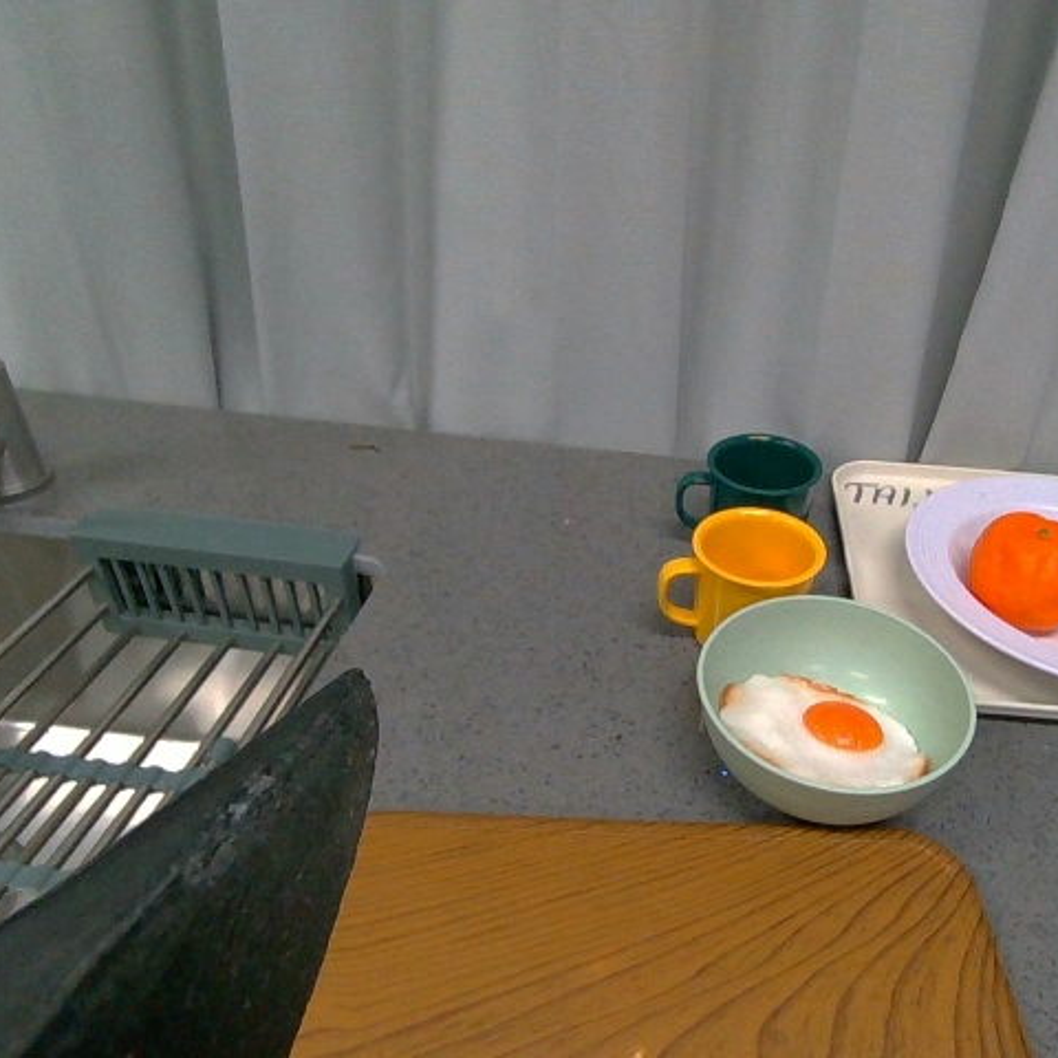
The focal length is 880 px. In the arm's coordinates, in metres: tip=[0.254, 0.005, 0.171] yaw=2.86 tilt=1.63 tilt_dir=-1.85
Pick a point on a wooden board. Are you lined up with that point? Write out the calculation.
Wooden board: pixel (660, 946)
Where the gripper would land if lowered vertically: below the image
Gap right in the image ≈ -0.001 m
Gap up in the image ≈ 0.159 m
Image right, in the arm's axes = (cos(yaw), sin(yaw)) = (cos(2.86), sin(2.86)) = (-0.961, 0.278)
Image up, in the arm's axes = (-sin(yaw), cos(yaw)) = (-0.278, -0.961)
Move = gap right × image right + gap up × image up = -0.001 × (-0.961, 0.278) + 0.159 × (-0.278, -0.961) = (-0.043, -0.153) m
Target = tip + move = (0.254, 0.005) + (-0.043, -0.153) = (0.211, -0.148) m
Length of the move = √((-0.043)² + (-0.153)²) = 0.159 m
Lined up (within 0.02 m)? 0.159 ≥ 0.02, so no
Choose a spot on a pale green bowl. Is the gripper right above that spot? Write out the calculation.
Pale green bowl: pixel (838, 803)
Where the gripper would land if lowered vertically: below the image
Gap right in the image ≈ 0.076 m
Gap up in the image ≈ 0.209 m
Image right, in the arm's axes = (cos(yaw), sin(yaw)) = (cos(2.86), sin(2.86)) = (-0.961, 0.278)
Image up, in the arm's axes = (-sin(yaw), cos(yaw)) = (-0.278, -0.961)
Move = gap right × image right + gap up × image up = 0.076 × (-0.961, 0.278) + 0.209 × (-0.278, -0.961) = (-0.131, -0.180) m
Target = tip + move = (0.254, 0.005) + (-0.131, -0.180) = (0.123, -0.175) m
Length of the move = √((-0.131)² + (-0.180)²) = 0.223 m
Lined up (within 0.02 m)? 0.223 ≥ 0.02, so no
